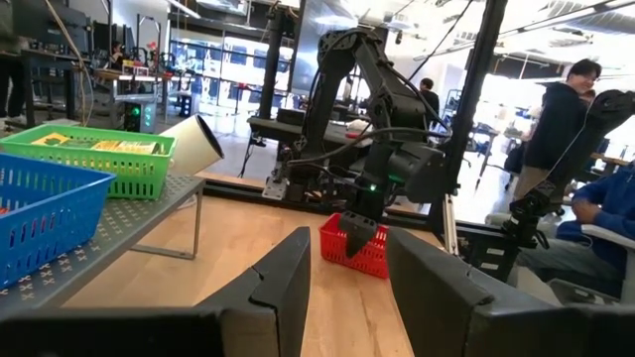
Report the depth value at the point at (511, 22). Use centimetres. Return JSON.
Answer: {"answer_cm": 412.5}
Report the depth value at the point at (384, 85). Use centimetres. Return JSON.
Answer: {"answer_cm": 48.1}
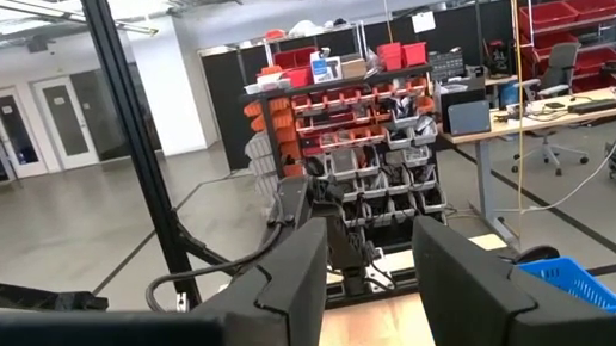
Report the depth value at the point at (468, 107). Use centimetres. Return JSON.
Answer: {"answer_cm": 225.7}
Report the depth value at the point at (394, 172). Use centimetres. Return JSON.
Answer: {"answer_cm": 251.4}
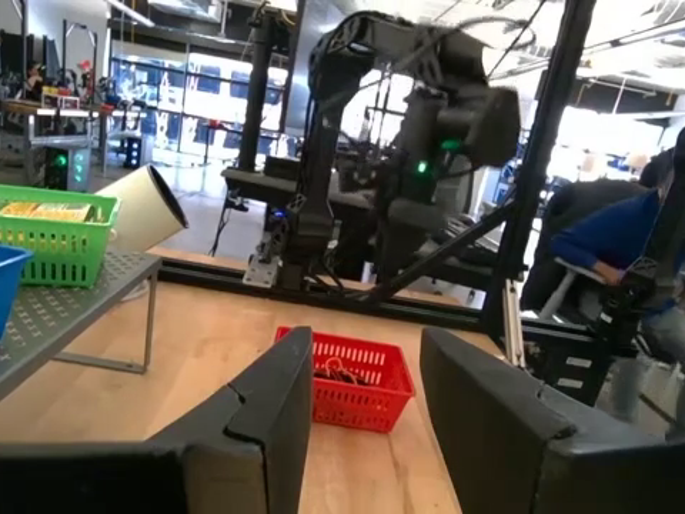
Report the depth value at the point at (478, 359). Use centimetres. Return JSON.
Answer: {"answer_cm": 8.7}
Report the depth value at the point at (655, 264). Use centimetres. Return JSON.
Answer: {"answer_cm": 80.8}
